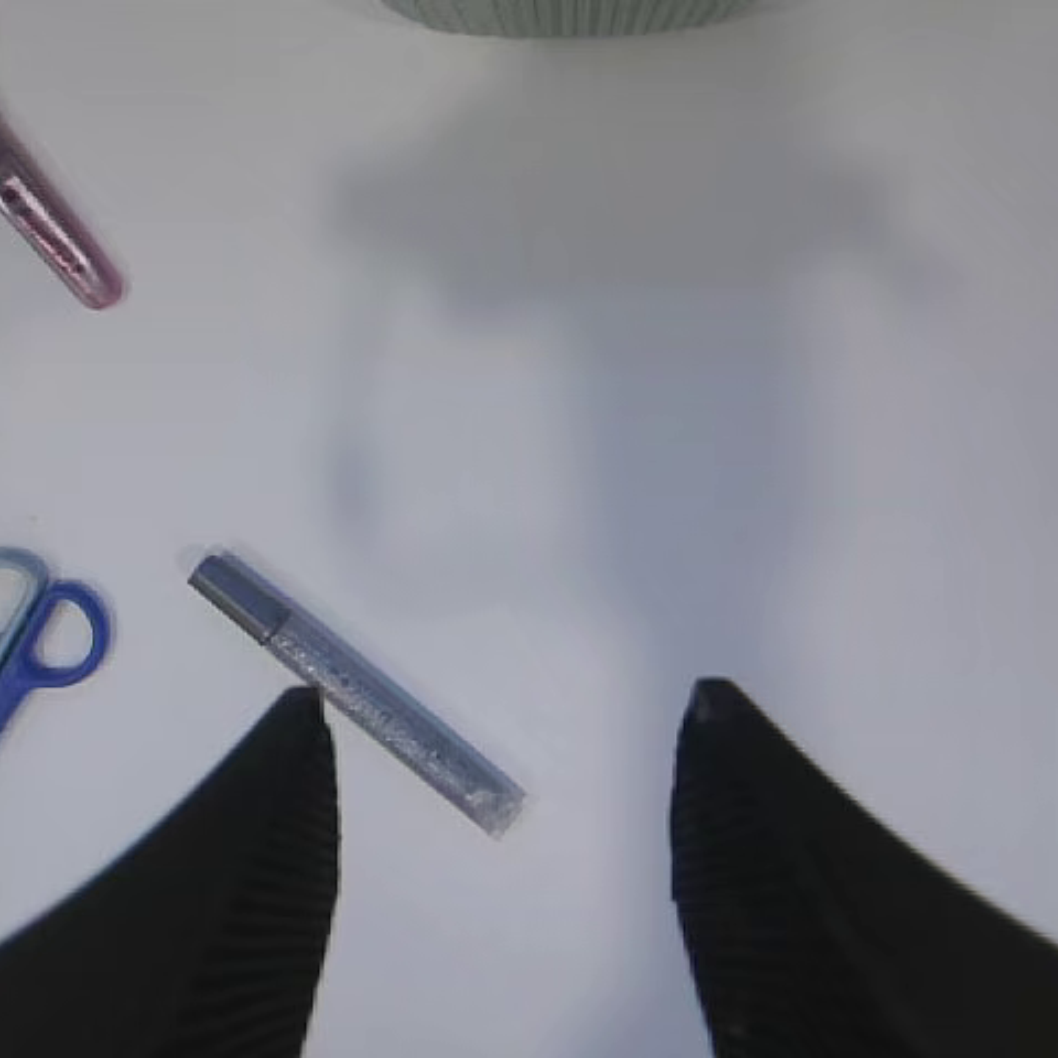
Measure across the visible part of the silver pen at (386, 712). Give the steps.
True size ≈ 13.0 cm
Endpoints: (204, 562), (515, 818)
Size in the image = √((515 − 204)² + (818 − 562)²) = 403 px
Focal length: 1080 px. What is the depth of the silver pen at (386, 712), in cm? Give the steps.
Depth = focal length × true size ÷ size in the image = 1080 × 13.0 ÷ 403 = 34.8 cm
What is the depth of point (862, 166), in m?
0.34
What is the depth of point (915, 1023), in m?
0.06
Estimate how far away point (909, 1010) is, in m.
0.06
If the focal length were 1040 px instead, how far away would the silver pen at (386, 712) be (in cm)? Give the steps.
Depth = focal length × true size ÷ size in the image = 1040 × 13.0 ÷ 403 = 33.5 cm
